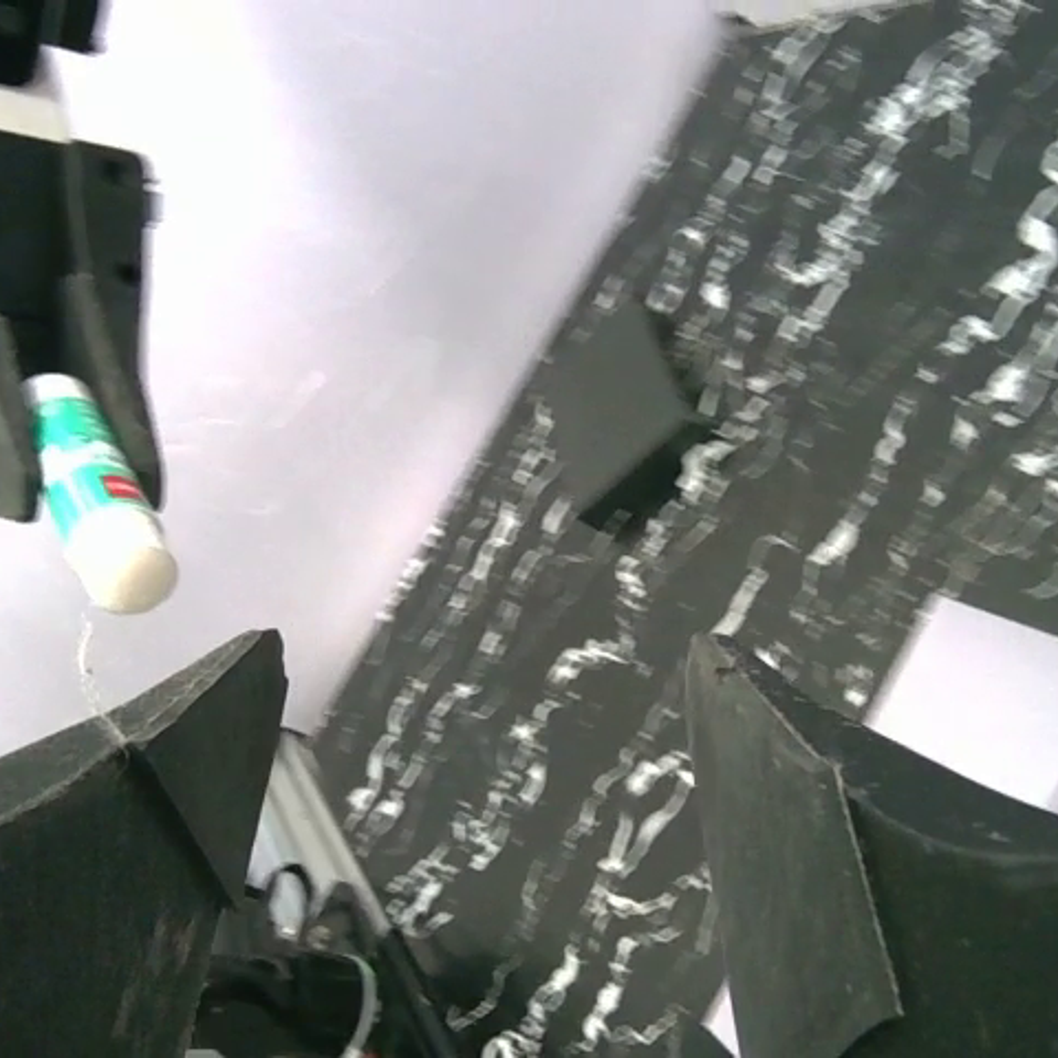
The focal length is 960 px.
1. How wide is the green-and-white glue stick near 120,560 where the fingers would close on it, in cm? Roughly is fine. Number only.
2
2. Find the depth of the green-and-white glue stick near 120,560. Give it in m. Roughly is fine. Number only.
0.19
